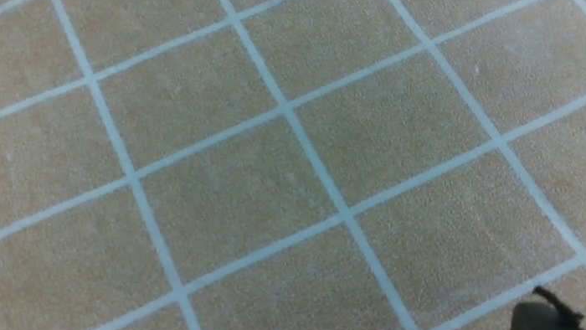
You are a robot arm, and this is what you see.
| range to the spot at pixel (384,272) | 20 cm |
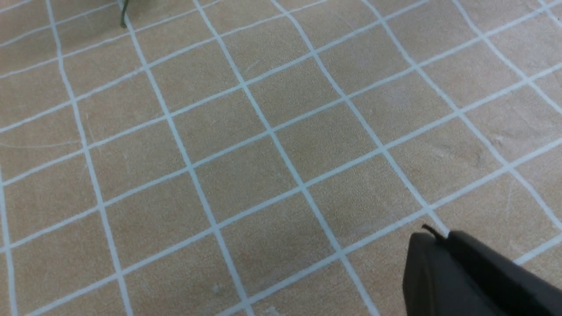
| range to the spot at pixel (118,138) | 23 cm |
